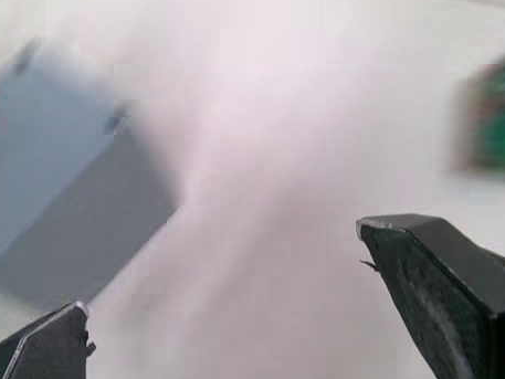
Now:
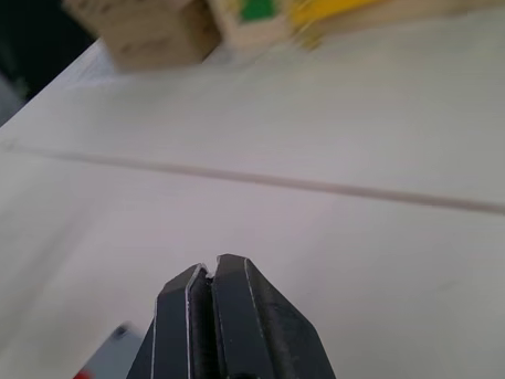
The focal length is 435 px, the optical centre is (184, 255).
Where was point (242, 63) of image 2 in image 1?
out of view
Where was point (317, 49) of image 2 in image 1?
out of view
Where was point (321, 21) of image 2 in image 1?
out of view
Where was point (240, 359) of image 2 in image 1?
on the gripper
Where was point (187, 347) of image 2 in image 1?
on the gripper
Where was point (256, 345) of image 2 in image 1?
on the gripper
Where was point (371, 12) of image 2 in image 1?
out of view
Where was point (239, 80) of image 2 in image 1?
out of view
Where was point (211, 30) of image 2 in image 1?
out of view
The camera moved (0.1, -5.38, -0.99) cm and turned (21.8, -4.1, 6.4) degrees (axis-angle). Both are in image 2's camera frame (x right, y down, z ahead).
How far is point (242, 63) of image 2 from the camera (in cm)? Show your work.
Same point in image 1: out of view, so can't triangulate
Estimated depth ≈ 43.9 cm
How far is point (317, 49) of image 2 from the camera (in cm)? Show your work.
Same point in image 1: out of view, so can't triangulate
Estimated depth ≈ 38.4 cm
